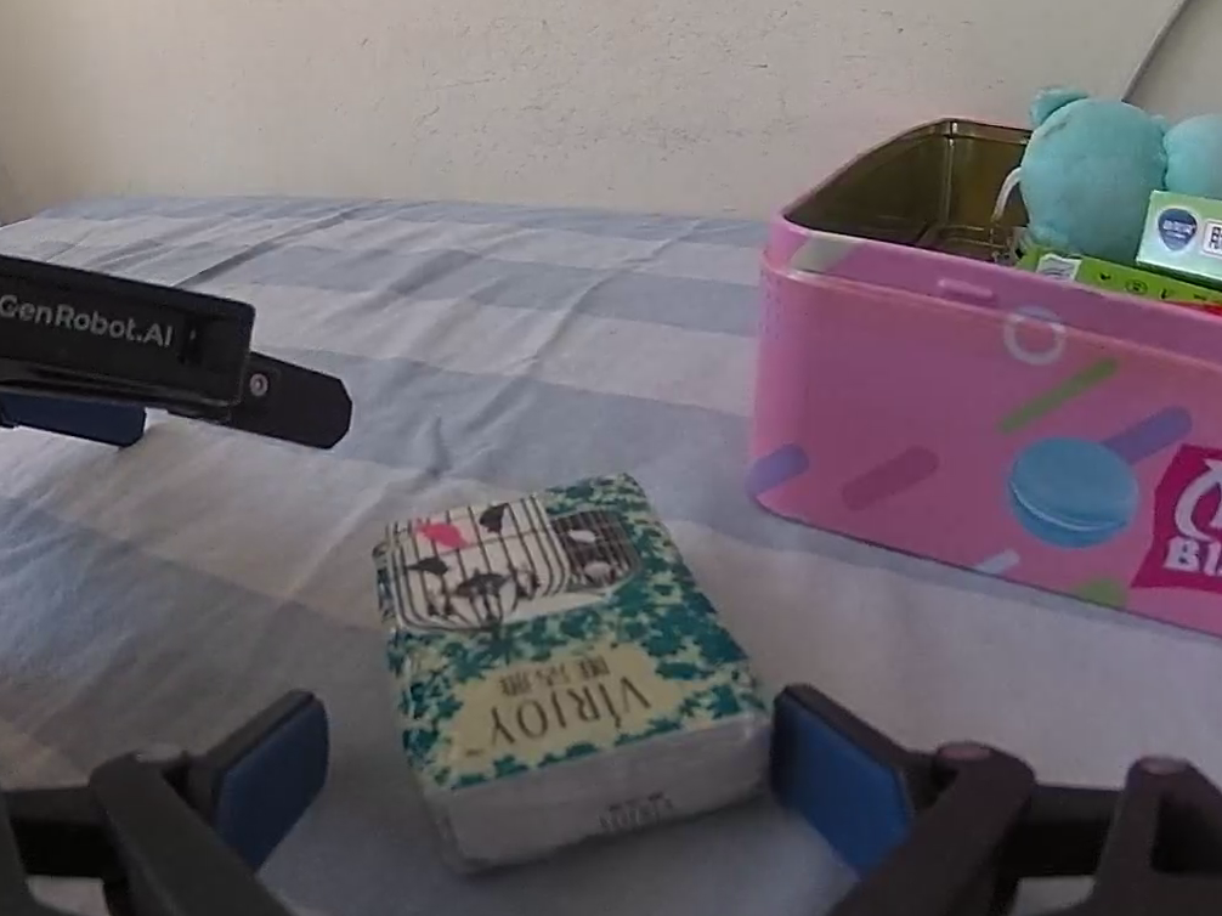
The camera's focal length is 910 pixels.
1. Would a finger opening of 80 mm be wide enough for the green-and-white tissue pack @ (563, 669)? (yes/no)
yes
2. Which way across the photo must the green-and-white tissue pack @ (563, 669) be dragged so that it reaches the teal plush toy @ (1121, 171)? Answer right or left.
right
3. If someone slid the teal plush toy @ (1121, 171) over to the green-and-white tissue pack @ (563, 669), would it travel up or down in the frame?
down
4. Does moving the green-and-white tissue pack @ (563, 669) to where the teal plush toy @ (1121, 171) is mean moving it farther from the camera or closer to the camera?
farther
